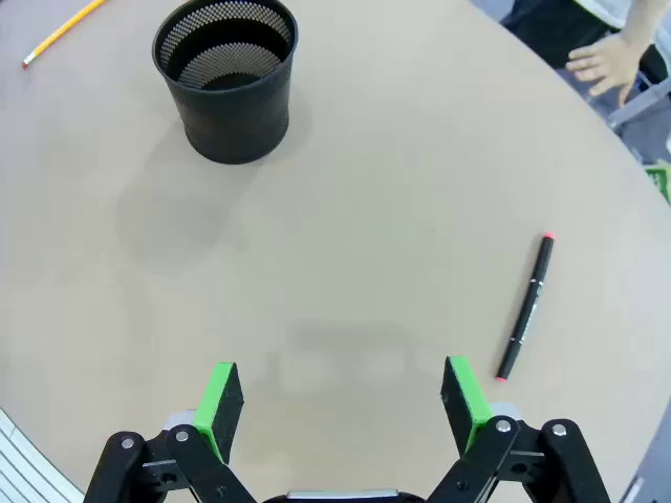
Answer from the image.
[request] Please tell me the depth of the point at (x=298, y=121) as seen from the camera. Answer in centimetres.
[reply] ~28.3 centimetres
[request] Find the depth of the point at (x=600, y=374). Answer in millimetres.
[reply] ~295 millimetres
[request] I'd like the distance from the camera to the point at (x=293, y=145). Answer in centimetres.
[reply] ~27.9 centimetres
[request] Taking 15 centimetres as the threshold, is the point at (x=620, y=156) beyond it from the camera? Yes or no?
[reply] yes
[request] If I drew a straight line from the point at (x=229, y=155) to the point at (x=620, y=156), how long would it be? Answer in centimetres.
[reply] ~41.4 centimetres
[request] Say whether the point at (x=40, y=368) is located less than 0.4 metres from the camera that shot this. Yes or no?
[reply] yes
